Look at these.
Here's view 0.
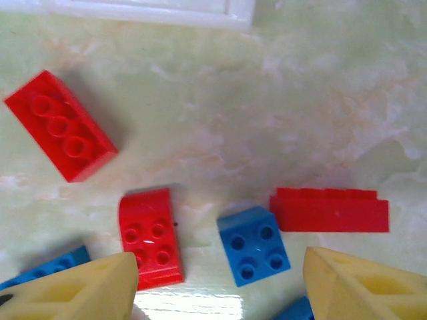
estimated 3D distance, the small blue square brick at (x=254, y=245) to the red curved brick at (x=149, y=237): 62mm
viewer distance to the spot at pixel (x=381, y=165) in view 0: 184mm
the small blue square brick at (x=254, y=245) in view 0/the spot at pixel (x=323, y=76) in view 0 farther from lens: The spot at pixel (x=323, y=76) in view 0
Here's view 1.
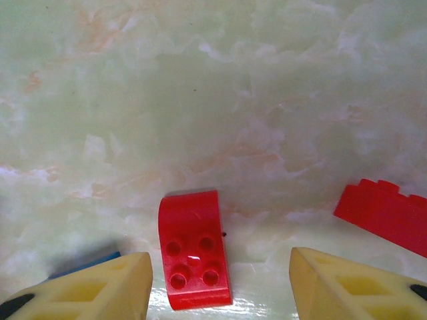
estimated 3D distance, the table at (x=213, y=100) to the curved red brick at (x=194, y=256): 86mm
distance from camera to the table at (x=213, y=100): 151mm
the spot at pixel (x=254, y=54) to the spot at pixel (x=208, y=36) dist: 29mm
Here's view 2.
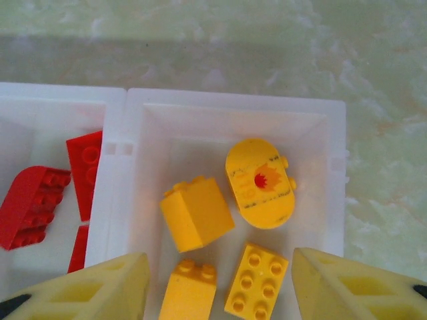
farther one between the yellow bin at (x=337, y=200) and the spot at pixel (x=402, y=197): The spot at pixel (x=402, y=197)
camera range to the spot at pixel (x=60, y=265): 207mm
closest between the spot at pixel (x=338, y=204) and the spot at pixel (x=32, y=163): The spot at pixel (x=338, y=204)
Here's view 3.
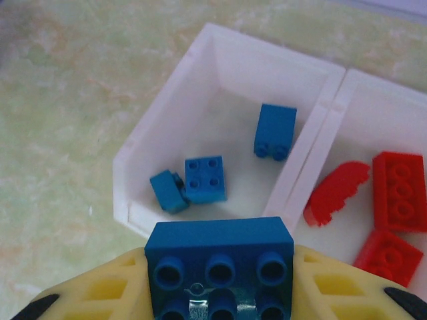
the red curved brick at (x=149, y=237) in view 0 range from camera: 155mm
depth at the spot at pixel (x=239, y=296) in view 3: 82mm
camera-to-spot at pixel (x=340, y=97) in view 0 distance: 186mm
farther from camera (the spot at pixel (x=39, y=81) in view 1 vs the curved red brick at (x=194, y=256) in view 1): The spot at pixel (x=39, y=81) in view 1
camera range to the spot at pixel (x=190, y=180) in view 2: 210mm
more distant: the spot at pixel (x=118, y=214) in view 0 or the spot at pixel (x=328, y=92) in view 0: The spot at pixel (x=328, y=92) in view 0
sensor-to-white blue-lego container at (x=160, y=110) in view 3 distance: 199mm
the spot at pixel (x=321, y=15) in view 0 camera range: 189mm
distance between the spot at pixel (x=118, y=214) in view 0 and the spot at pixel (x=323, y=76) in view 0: 169mm
